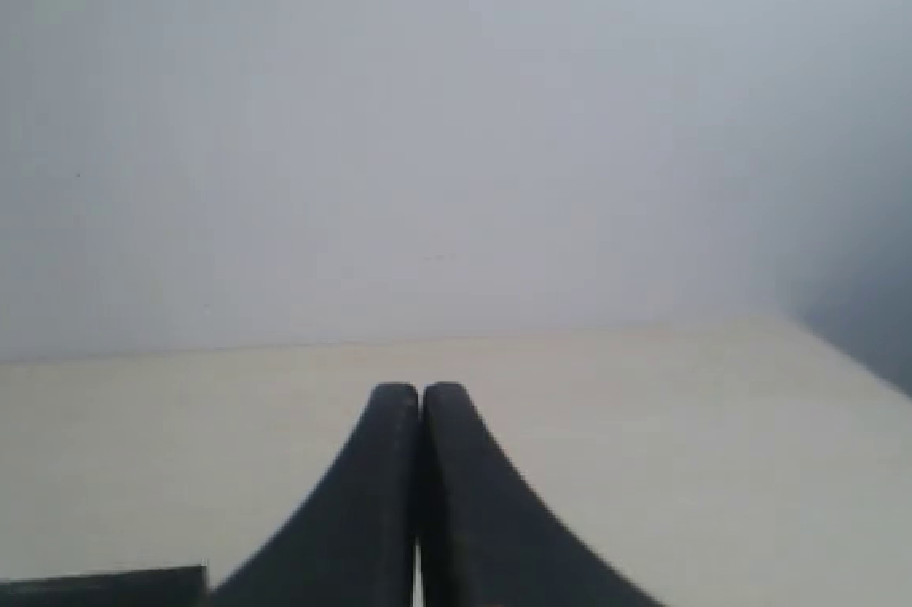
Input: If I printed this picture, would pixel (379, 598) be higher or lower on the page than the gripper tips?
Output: lower
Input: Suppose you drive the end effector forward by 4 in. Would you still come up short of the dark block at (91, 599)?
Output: yes
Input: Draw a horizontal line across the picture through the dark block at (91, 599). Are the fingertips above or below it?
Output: above
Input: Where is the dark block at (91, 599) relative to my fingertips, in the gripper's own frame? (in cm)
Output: 14.1 to the left / 20.2 down / 16.8 forward
